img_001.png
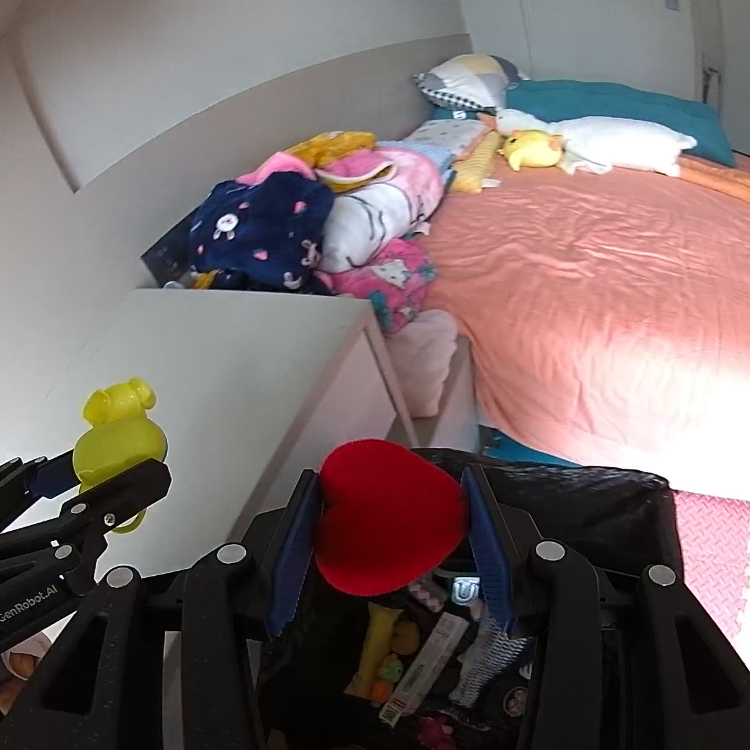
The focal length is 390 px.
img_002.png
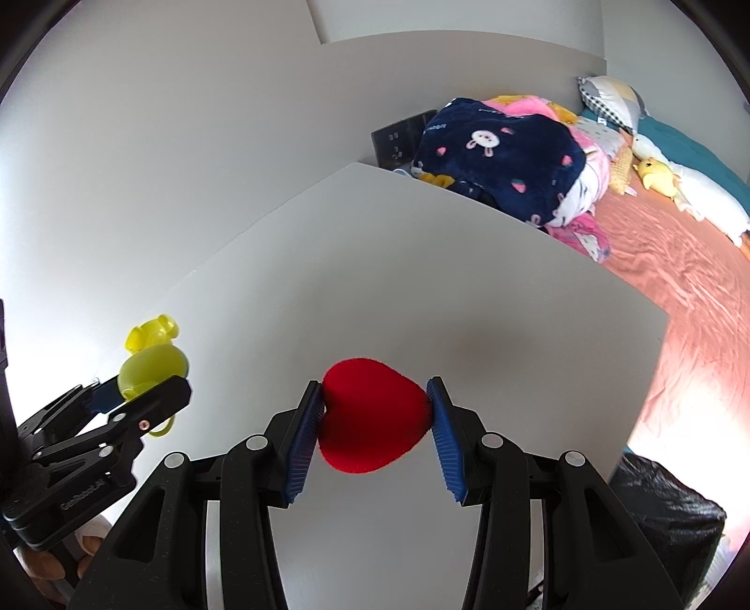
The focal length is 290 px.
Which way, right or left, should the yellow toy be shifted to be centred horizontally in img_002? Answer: right
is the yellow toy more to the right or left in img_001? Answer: right
